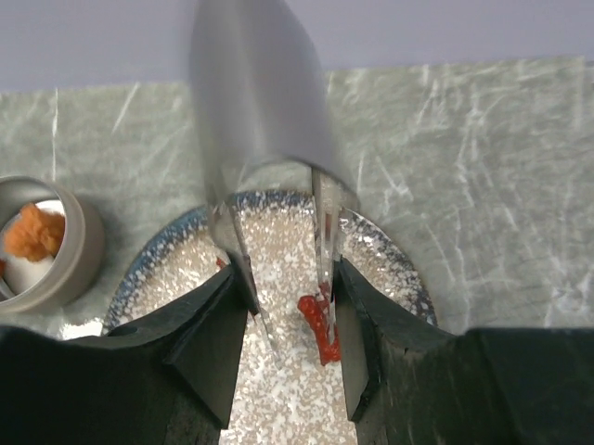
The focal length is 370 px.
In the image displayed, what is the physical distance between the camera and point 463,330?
30.4 cm

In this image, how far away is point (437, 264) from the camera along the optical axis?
0.32 meters

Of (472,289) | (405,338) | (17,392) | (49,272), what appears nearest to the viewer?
(17,392)

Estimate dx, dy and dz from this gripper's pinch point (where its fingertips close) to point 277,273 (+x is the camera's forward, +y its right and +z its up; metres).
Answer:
(0.167, -0.018, -0.027)

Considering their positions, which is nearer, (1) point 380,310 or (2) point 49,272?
(1) point 380,310

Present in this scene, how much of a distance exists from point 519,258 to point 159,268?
317mm

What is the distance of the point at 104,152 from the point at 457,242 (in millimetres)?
357

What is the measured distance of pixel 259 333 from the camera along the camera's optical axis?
0.30 m

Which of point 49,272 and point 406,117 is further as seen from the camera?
point 406,117

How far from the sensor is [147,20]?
0.33 meters

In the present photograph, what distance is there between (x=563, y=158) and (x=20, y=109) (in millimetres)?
563

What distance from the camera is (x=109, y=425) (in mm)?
51

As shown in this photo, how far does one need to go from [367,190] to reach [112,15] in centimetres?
28.0

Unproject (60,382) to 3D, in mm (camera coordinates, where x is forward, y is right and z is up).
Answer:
(41, -28, -19)

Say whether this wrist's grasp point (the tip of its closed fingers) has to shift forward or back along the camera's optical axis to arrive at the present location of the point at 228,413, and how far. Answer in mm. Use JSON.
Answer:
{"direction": "back", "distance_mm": 34}

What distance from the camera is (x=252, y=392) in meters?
0.29

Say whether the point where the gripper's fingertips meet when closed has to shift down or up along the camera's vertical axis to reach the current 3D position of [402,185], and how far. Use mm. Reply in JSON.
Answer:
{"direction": "up", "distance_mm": 51}

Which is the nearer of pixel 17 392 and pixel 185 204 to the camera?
pixel 17 392

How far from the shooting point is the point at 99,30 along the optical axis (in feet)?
1.11

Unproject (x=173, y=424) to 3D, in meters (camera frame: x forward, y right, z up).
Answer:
(0.071, -0.026, -0.040)

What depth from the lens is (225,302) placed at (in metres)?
0.10

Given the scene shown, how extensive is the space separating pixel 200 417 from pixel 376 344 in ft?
0.15

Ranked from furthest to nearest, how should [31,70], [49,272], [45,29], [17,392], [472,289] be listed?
1. [31,70]
2. [45,29]
3. [472,289]
4. [49,272]
5. [17,392]

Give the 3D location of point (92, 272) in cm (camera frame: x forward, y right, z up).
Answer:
(32.0, -18.7, -4.6)

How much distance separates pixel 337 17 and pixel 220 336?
1.070 feet

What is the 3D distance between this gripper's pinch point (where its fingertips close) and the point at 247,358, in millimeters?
180

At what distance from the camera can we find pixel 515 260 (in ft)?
1.04
